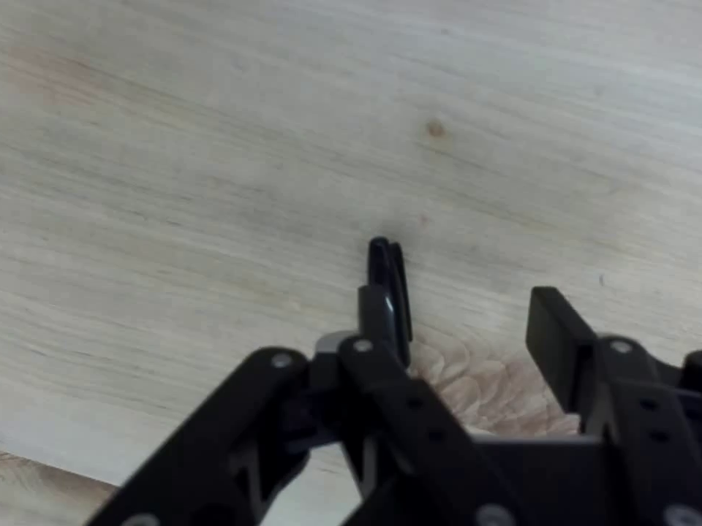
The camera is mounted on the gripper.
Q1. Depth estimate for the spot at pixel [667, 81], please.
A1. around 165 millimetres

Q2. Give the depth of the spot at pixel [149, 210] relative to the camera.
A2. around 204 millimetres

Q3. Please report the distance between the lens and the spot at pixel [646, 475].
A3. around 76 millimetres

